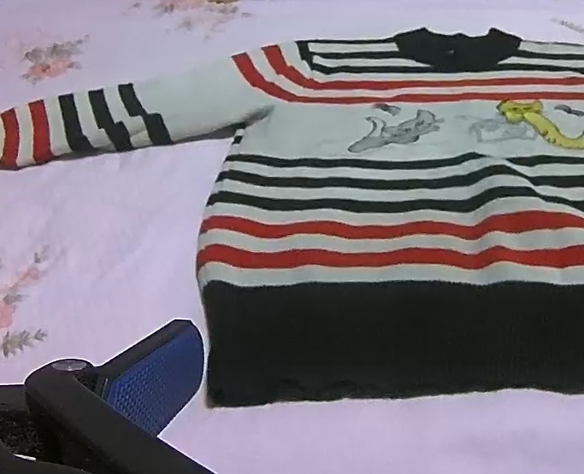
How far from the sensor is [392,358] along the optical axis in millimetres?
384

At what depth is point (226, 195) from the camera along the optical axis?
0.54 m

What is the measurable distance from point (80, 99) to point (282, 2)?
0.41 m

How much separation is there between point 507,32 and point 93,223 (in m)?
0.59

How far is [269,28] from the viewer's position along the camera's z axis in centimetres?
88.9

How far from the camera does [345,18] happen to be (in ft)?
2.99

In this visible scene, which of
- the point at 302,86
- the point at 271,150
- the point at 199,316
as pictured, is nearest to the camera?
the point at 199,316

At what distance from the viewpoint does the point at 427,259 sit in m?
0.46

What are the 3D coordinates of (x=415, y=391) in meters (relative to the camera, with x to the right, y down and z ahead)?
(0.070, 0.092, 0.363)

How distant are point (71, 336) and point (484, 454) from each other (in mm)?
279

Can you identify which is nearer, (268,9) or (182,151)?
(182,151)

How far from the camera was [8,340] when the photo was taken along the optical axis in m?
0.42

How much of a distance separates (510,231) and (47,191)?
0.41m

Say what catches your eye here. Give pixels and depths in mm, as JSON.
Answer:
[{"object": "small knitted sweater", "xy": [468, 215], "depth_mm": 492}, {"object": "pink floral sheet", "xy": [14, 232], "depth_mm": 526}]

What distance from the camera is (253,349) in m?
0.40

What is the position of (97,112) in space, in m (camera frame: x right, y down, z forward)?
(-0.223, -0.134, 0.690)

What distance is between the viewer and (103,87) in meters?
0.77

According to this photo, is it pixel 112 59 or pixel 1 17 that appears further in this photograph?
pixel 1 17
